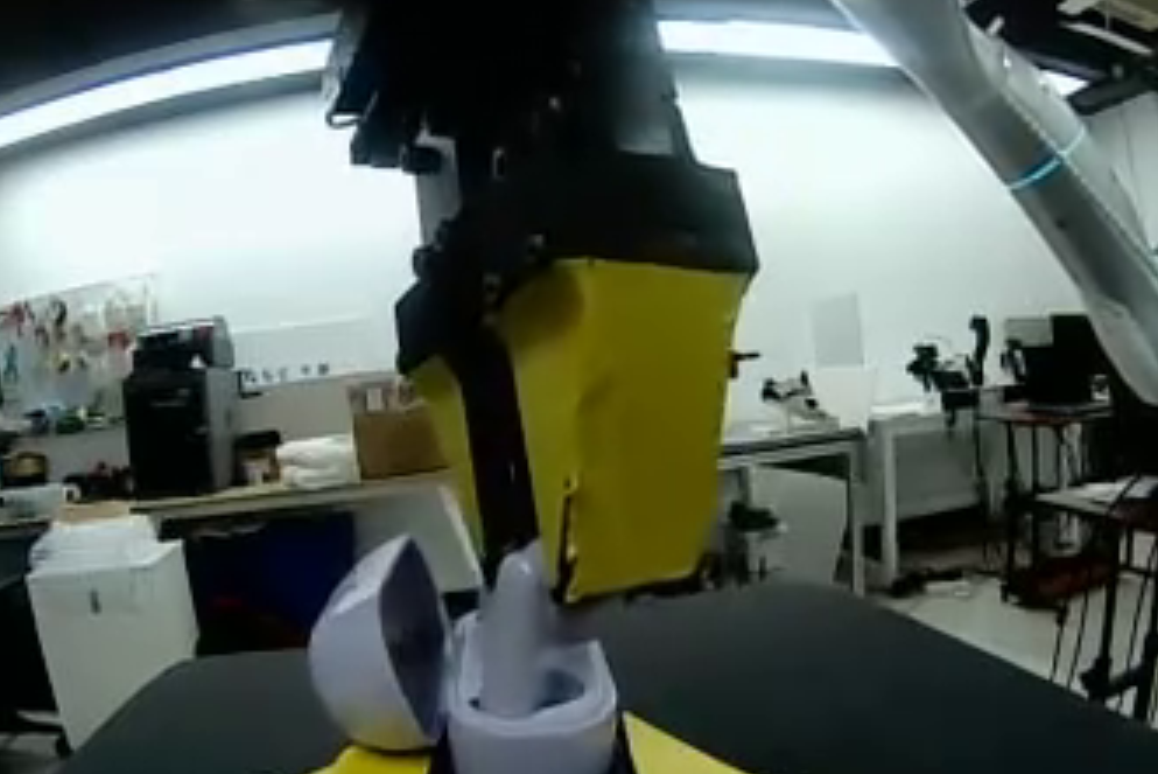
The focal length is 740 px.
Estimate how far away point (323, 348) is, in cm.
303.8
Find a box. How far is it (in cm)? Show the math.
Location: (397, 439)
Edge pixels: (388, 380), (404, 474)
Size in the image = √((404 - 388)² + (474 - 380)²) = 95 px
True size ≈ 31.9 cm
Distance = focal length × true size / size in the image = 740 × 31.9 / 95 = 248.5 cm
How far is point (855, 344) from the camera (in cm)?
279.0
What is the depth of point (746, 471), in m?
3.244
